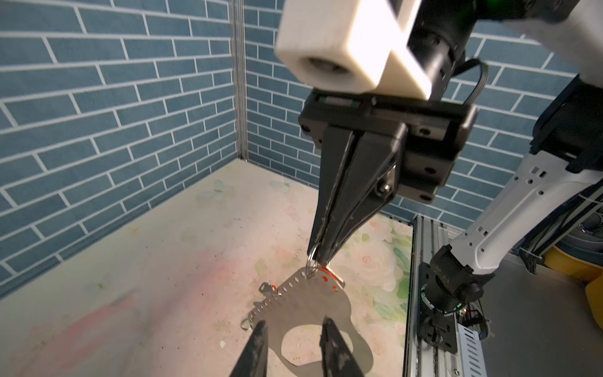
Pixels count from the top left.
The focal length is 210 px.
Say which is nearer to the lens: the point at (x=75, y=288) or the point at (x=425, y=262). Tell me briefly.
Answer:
That would be the point at (x=75, y=288).
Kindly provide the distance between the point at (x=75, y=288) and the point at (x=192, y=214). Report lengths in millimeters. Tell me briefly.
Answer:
~274 millimeters
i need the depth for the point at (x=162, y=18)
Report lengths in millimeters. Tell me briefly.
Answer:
The camera is 496 millimeters from the point at (x=162, y=18).
